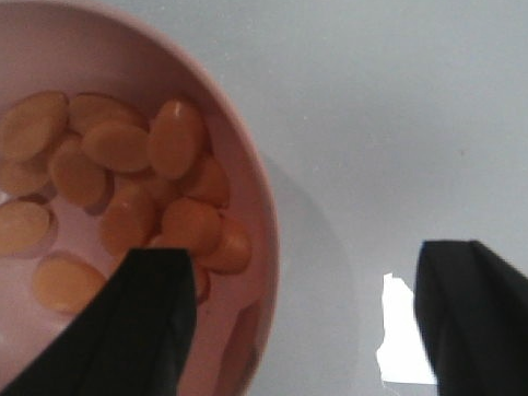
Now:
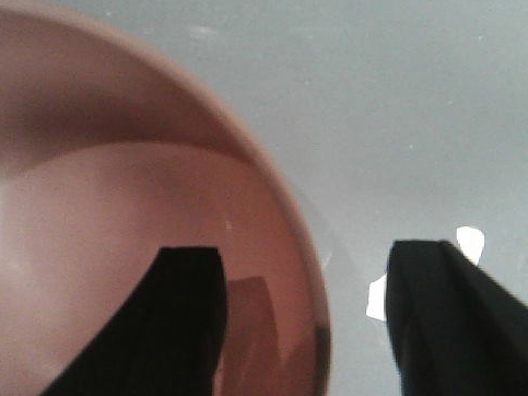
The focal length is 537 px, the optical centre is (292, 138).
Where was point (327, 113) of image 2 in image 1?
[279, 78]
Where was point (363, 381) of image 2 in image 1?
[358, 292]
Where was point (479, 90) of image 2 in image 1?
[388, 36]
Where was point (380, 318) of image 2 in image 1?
[359, 235]
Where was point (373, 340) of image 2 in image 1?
[357, 255]
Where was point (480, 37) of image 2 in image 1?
out of view
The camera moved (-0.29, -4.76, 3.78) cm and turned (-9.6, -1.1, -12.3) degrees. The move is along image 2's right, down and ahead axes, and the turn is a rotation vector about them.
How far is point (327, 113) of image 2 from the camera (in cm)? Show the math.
Match in image 1: (279, 78)
Lens distortion: small
Without the rotation = (279, 78) rotated by (9.6, 1.1, 12.3) degrees = (312, -15)
Parallax in y = -15 - 113 = -128 px
Pixels from centre = -15 - 138 = -153 px
Depth = (focal length * move down - pixels from centre * move ahead) / parallax = (537 * (-4.76) - (-153) * 3.78) / (-128) = (-2556.12 - (-578.34)) / (-128) = -1977.78 / (-128) = 15.5 cm
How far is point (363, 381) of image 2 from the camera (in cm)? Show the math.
Match in image 1: (358, 292)
Lens distortion: small
Without the rotation = (358, 292) rotated by (9.6, 1.1, 12.3) degrees = (342, 210)
Parallax in y = 210 - 381 = -171 px
Pixels from centre = 210 - 138 = 72 px
Depth = (focal length * move down - pixels from centre * move ahead) / parallax = (537 * (-4.76) - 72 * 3.78) / (-171) = (-2556.12 - 272.16) / (-171) = -2828.28 / (-171) = 16.5 cm
